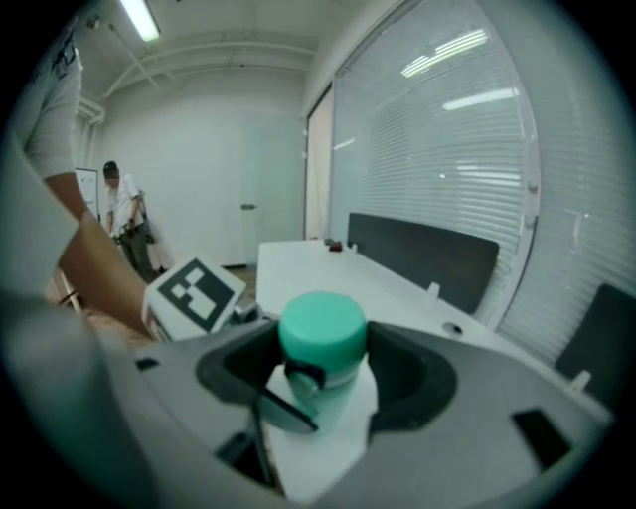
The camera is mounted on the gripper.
Question: What depth would a depth sensor at the camera report for the surface at <301, 135>?
A) 1.92 m
B) 3.53 m
Answer: A) 1.92 m

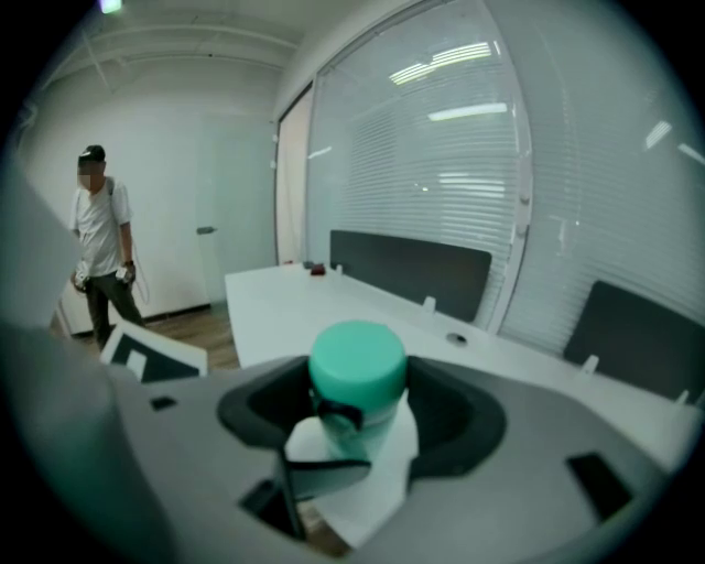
Question: What depth would a depth sensor at the camera report for the surface at <489, 340>?
A) 1.53 m
B) 0.79 m
C) 0.41 m
Answer: C) 0.41 m

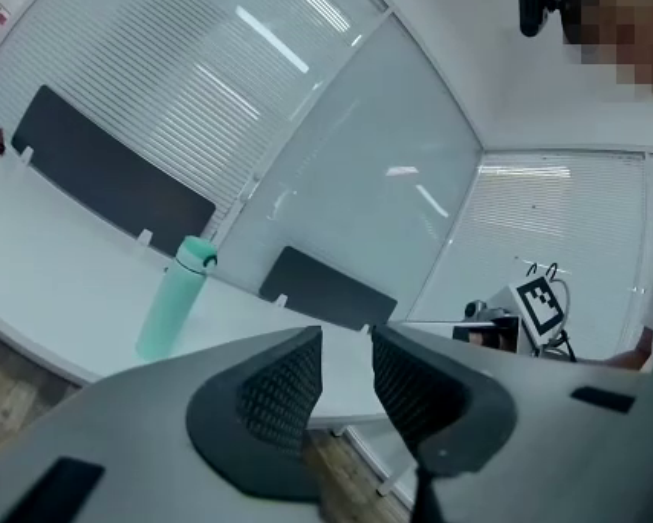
Question: What depth would a depth sensor at the camera report for the surface at <474, 78>?
A) 1.19 m
B) 2.56 m
C) 0.55 m
Answer: A) 1.19 m

